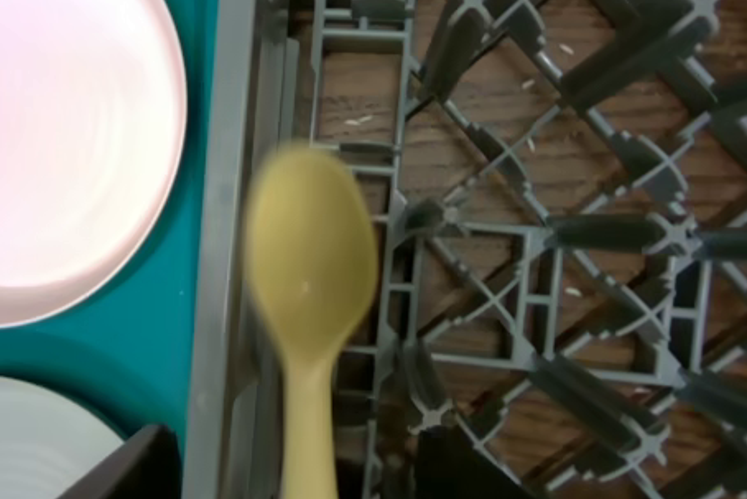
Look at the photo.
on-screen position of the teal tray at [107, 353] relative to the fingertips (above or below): Above.
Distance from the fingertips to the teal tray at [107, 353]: 17.1 centimetres.
